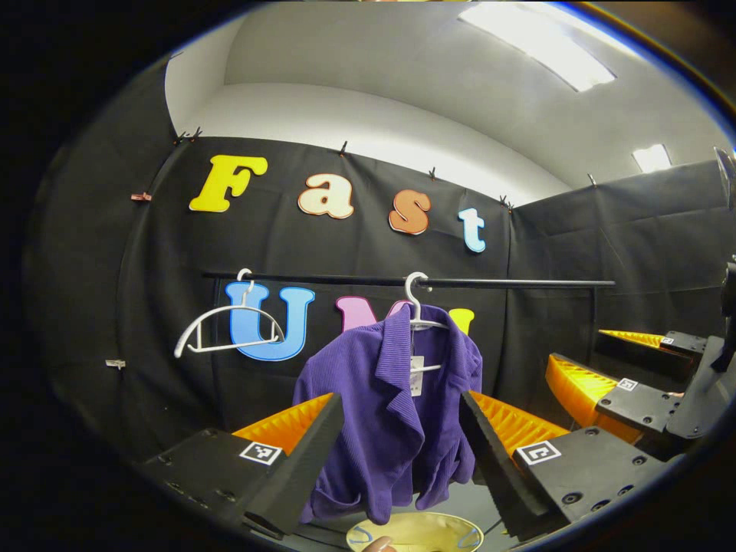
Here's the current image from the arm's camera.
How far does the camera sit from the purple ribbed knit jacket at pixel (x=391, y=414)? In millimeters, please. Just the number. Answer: 321
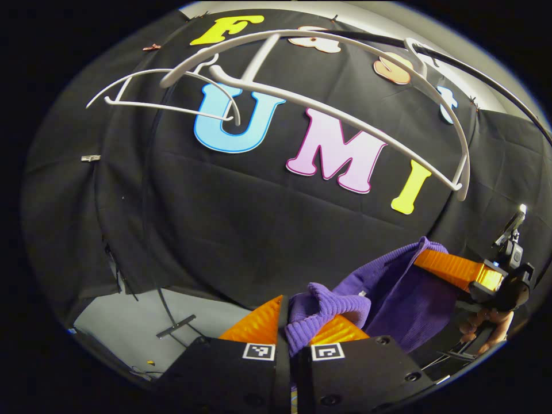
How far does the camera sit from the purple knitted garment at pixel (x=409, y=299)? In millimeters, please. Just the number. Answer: 114
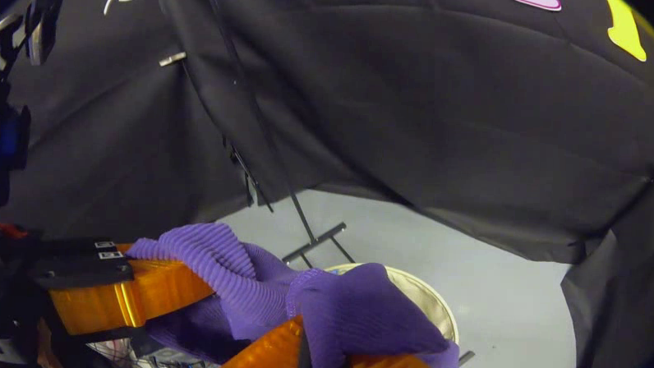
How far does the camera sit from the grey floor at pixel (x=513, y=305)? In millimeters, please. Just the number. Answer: 630
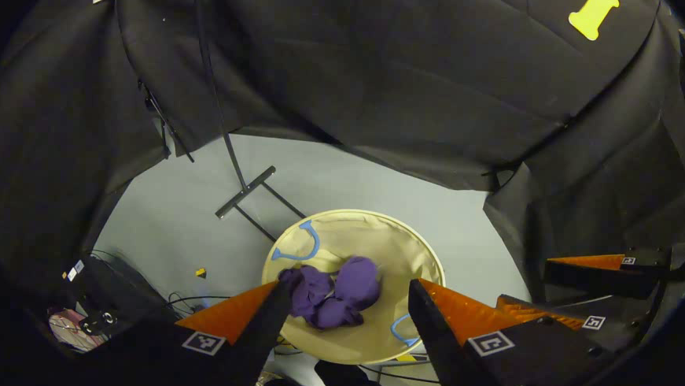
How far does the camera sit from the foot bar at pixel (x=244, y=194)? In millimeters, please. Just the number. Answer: 817
